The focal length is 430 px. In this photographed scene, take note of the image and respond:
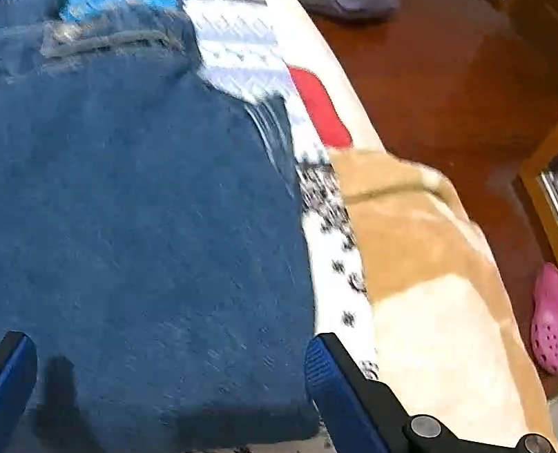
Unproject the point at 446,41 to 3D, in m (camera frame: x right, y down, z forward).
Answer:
(0.625, -0.630, 1.325)

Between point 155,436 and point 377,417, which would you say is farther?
point 155,436

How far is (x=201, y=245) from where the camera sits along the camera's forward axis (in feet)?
0.555

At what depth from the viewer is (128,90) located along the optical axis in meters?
0.216

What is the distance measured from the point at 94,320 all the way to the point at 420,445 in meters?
0.120

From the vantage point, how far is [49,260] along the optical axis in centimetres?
15.2

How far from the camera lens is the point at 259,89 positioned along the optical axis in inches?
12.01

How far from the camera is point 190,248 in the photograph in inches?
6.60

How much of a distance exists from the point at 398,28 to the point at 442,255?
1.289 meters

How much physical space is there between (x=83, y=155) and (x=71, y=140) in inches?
0.49

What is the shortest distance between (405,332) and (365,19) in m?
1.300

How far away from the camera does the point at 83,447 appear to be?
4.93 inches

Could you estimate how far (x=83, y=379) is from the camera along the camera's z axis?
0.130 meters

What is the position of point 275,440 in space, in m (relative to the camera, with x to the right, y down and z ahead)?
(0.003, 0.081, 0.150)

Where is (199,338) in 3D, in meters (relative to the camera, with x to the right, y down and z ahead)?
(-0.027, 0.040, 0.148)

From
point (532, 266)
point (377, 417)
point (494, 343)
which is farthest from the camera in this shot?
point (532, 266)

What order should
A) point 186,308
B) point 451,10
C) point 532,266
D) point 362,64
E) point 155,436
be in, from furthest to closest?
point 451,10 → point 362,64 → point 532,266 → point 186,308 → point 155,436

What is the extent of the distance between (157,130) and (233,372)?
0.124 m

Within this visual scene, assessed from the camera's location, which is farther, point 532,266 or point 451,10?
point 451,10

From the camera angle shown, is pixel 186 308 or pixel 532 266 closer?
pixel 186 308

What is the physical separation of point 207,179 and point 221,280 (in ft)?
0.167

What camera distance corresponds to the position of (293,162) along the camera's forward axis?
20.8 centimetres

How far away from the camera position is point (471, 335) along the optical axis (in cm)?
19.9
